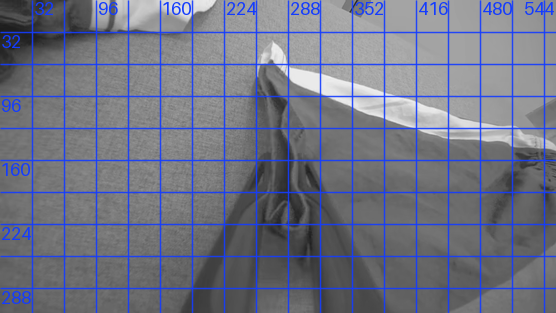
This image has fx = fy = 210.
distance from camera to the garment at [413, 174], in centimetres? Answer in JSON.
{"answer_cm": 17.0}
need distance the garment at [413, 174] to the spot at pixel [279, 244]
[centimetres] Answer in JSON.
{"answer_cm": 12.3}
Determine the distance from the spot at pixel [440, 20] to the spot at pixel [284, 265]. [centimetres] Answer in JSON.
{"answer_cm": 90.2}
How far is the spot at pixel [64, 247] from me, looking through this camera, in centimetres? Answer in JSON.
{"answer_cm": 9.3}
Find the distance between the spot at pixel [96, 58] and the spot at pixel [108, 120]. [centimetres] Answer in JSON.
{"answer_cm": 5.0}
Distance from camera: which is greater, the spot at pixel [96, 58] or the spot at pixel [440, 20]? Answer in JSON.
{"answer": "spot at pixel [440, 20]"}
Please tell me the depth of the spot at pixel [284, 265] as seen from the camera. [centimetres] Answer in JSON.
{"answer_cm": 12.4}
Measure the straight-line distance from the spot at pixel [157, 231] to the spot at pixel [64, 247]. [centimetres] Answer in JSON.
{"answer_cm": 4.0}
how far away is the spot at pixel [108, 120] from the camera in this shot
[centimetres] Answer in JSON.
{"answer_cm": 12.1}
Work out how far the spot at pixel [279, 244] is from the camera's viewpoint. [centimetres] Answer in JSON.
{"answer_cm": 12.7}
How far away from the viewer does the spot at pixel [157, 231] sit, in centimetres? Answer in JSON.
{"answer_cm": 10.9}
